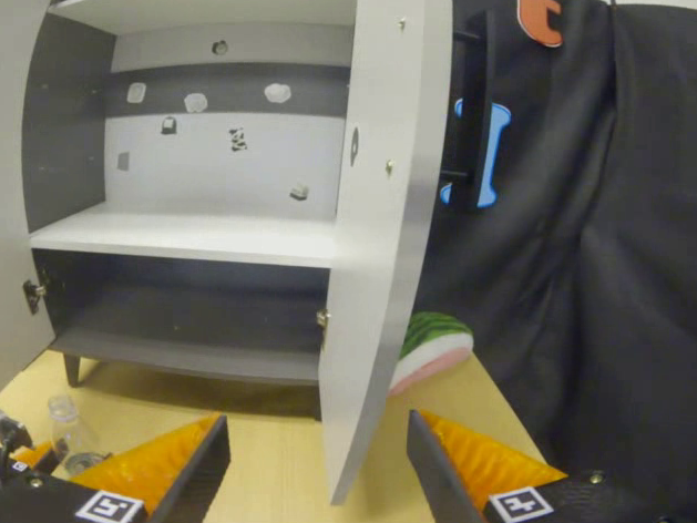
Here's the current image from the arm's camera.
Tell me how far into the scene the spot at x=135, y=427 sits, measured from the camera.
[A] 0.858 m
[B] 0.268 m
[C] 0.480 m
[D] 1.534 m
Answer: [C]
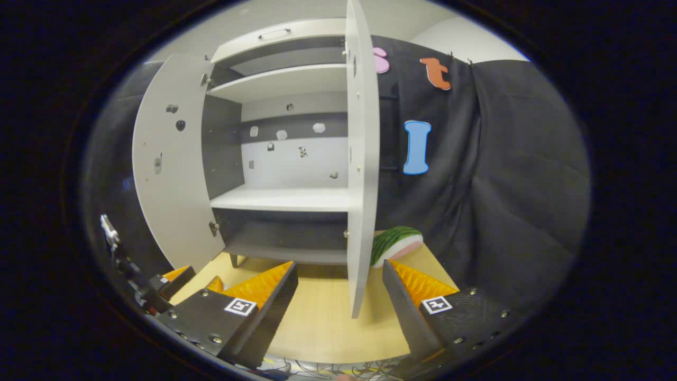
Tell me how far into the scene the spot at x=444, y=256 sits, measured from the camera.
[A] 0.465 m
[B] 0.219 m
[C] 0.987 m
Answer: [C]
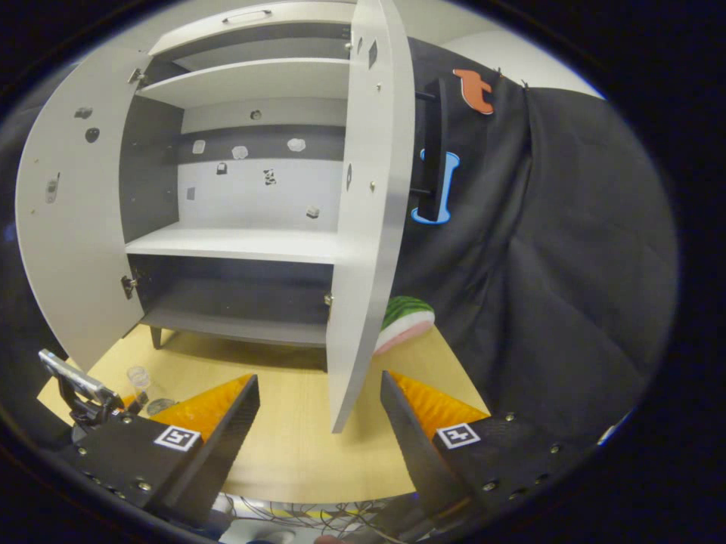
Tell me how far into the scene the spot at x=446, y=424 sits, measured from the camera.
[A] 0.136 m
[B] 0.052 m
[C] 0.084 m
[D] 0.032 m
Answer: [C]
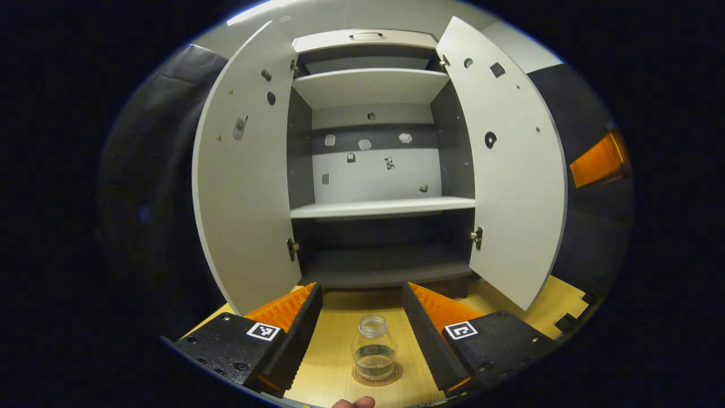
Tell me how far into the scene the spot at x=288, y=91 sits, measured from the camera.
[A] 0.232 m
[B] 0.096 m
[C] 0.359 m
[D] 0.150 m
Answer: [C]
